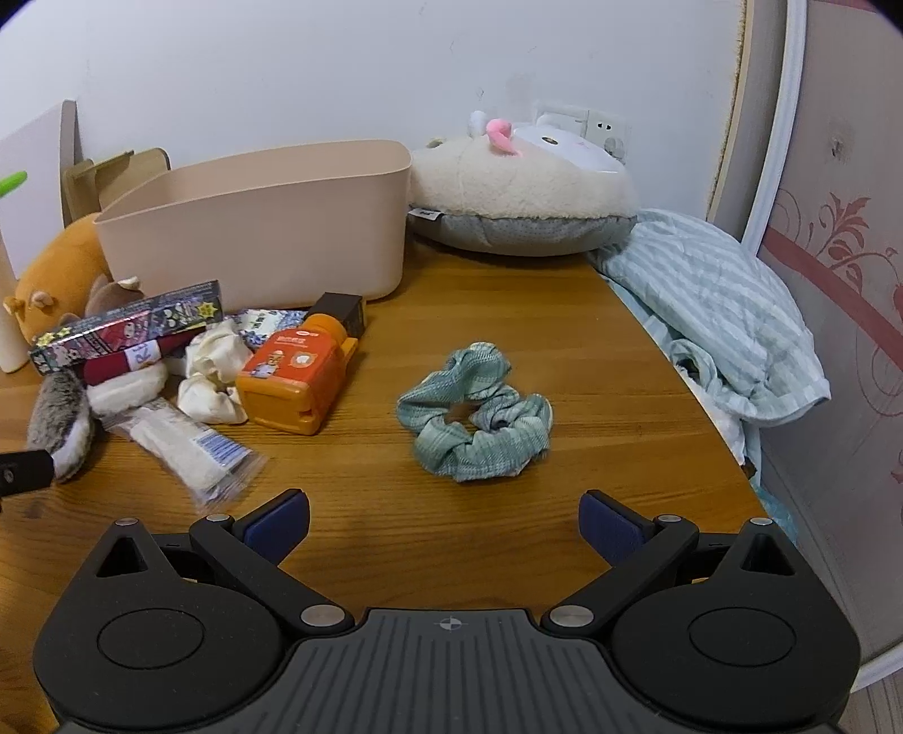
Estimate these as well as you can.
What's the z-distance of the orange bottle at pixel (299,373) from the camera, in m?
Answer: 0.23 meters
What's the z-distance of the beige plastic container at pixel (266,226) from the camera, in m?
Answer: 0.27 meters
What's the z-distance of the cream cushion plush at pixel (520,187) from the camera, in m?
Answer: 0.35 meters
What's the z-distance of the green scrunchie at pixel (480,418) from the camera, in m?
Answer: 0.24 meters
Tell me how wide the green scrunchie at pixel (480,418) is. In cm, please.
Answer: 7 centimeters
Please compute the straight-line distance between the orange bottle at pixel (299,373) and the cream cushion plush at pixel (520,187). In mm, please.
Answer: 260 millimeters
